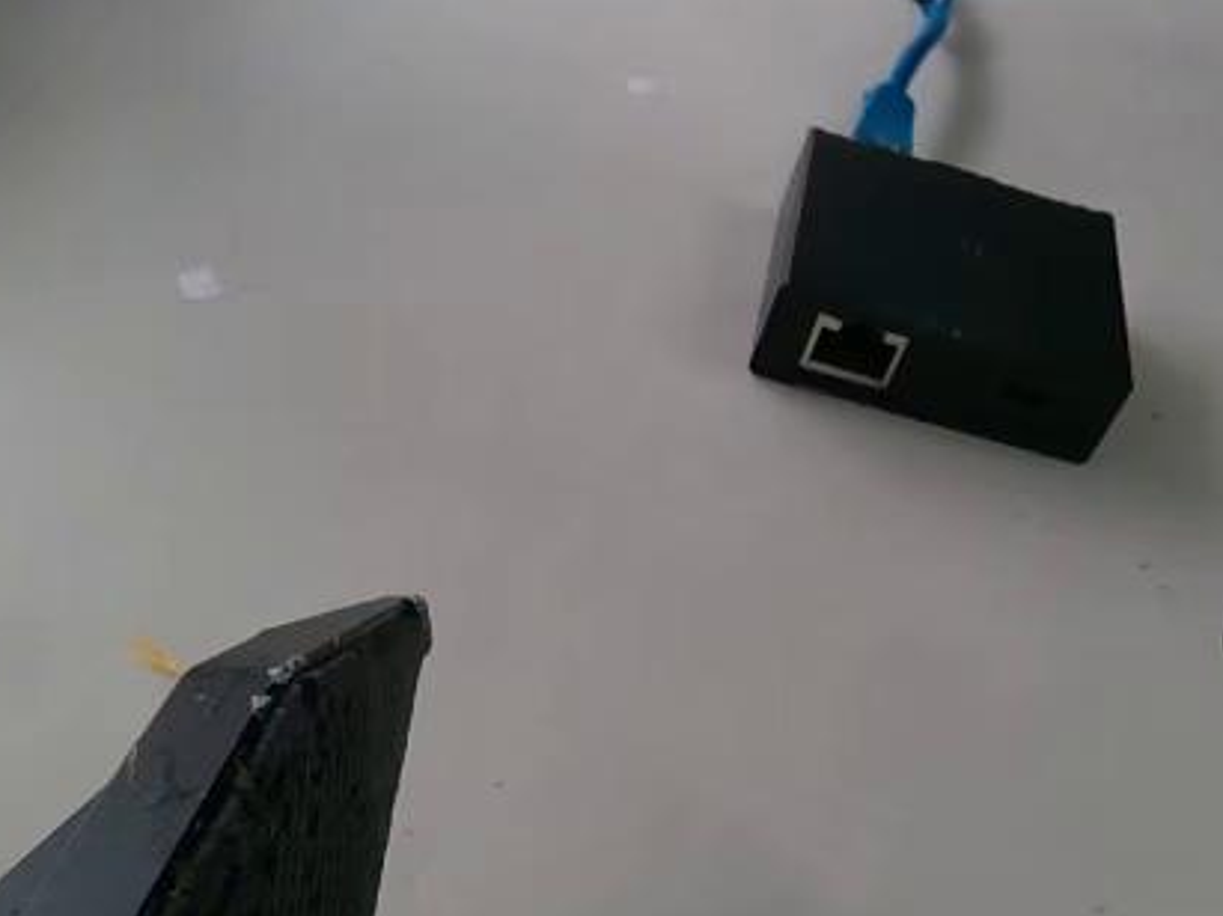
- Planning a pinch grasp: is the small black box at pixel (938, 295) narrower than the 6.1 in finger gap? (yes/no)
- yes
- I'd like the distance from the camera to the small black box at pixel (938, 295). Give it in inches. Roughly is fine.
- approx. 8 in
